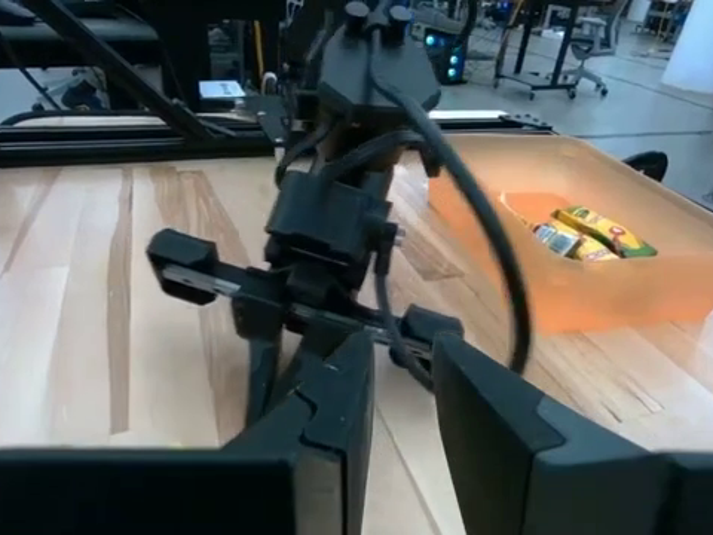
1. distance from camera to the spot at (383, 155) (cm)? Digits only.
26.0
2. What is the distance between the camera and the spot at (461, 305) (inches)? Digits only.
14.7
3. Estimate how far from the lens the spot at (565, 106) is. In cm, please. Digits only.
455.1
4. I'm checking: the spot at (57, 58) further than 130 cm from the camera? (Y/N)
N
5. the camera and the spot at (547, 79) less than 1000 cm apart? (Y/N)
Y
